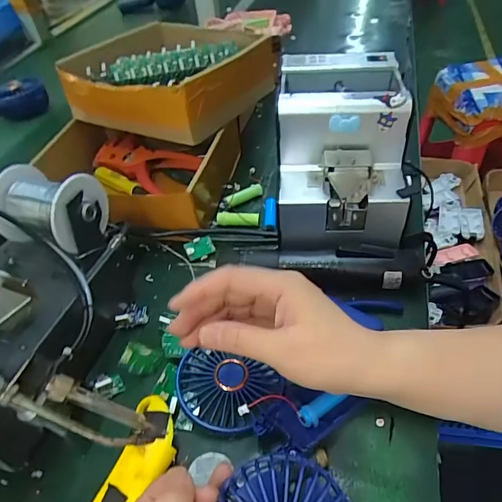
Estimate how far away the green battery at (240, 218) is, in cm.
48.9
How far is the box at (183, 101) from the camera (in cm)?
55.0
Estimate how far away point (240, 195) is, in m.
0.518
